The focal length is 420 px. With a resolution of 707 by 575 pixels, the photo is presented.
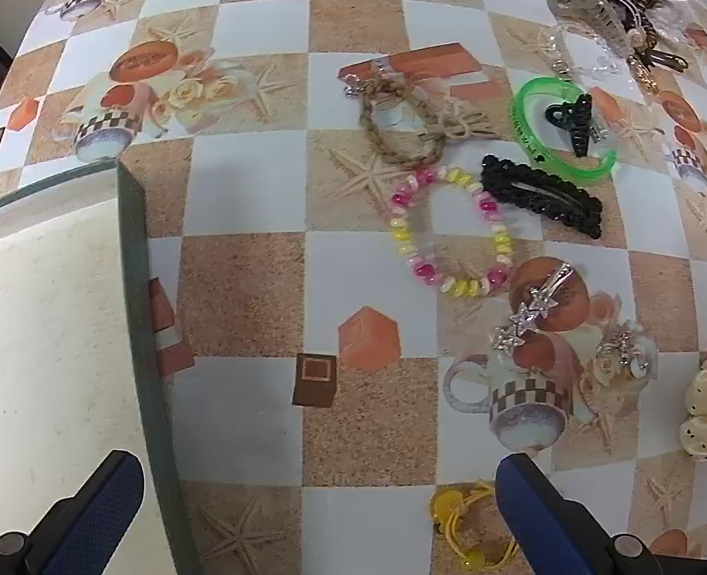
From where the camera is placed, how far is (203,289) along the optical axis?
20.6cm

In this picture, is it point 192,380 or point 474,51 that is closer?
point 192,380

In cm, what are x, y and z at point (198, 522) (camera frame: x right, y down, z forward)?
(-7.8, 11.8, 17.9)

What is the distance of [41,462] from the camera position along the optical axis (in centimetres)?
17.3

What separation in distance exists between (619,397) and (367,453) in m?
0.152

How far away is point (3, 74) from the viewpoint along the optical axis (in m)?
0.638

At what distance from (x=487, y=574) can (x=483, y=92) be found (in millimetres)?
286

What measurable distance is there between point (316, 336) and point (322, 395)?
29 millimetres

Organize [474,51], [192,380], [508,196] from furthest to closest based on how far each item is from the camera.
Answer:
[474,51] > [508,196] > [192,380]

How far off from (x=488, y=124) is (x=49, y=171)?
0.282m

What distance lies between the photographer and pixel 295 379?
7.85 inches

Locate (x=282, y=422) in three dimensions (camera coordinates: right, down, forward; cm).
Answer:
(-3.4, 6.5, 19.4)

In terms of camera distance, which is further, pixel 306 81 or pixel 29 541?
pixel 306 81

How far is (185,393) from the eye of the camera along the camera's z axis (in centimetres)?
19.4

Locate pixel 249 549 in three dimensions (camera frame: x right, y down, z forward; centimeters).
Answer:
(-5.1, 13.1, 17.8)

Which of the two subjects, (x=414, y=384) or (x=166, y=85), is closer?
(x=414, y=384)

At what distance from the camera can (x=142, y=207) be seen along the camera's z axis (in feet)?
0.689

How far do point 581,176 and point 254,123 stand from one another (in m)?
0.196

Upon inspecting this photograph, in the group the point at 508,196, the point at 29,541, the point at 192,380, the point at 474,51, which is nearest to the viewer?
the point at 29,541

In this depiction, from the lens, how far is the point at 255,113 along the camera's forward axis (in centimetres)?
23.1

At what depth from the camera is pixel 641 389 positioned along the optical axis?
20.8 centimetres

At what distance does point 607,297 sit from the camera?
8.61 inches

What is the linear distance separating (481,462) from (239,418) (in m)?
0.124
